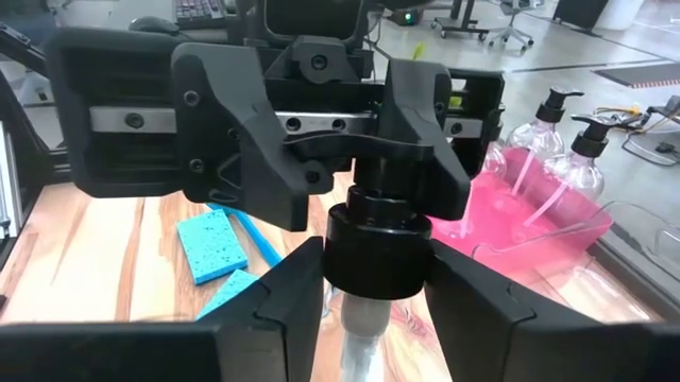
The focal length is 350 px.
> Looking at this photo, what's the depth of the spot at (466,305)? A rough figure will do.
3 inches
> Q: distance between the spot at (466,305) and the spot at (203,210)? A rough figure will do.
19 inches
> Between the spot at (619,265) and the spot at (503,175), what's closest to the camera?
the spot at (619,265)
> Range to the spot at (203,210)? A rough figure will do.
20 inches
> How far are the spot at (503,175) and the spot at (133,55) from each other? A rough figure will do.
21 inches
